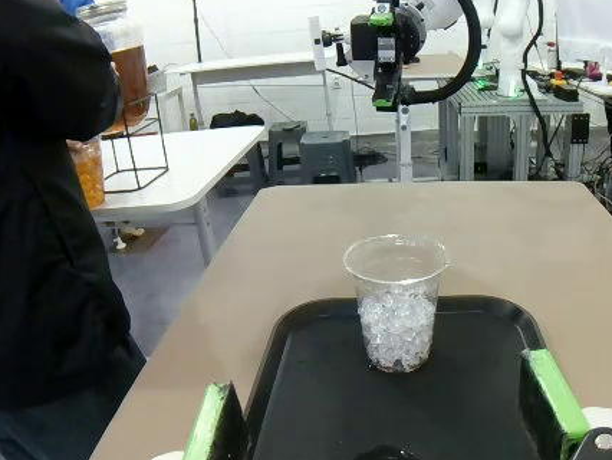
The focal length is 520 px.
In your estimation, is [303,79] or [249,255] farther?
[303,79]

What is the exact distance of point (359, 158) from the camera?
140.95 inches

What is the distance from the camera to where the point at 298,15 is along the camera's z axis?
12.459ft

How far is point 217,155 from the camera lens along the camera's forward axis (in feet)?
3.786

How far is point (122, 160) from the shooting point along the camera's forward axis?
1.218m

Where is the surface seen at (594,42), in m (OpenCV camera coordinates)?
(1.362, -0.922, 2.114)

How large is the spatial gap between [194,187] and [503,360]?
0.681m

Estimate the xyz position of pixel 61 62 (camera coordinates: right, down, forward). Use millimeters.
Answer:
(-234, -155, 436)

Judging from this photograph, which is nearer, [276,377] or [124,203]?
[276,377]

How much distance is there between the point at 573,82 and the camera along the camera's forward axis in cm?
227.7

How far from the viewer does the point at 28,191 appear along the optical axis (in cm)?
47.6

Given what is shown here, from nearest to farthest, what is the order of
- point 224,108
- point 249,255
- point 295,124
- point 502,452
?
point 502,452, point 249,255, point 295,124, point 224,108

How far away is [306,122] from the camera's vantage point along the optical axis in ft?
12.426

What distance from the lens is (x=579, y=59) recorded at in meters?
2.263

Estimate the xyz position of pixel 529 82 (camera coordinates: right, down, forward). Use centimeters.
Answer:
(108.3, -73.6, 231.3)

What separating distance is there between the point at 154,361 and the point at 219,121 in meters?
3.266

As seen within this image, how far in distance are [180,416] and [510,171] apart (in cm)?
264.8

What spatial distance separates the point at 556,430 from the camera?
101mm

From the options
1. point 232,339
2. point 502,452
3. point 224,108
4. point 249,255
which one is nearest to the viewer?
point 502,452

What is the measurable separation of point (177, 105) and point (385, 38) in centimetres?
326.6

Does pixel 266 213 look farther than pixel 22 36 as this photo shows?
Yes

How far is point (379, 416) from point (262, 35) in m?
3.902

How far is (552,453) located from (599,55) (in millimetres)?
2588
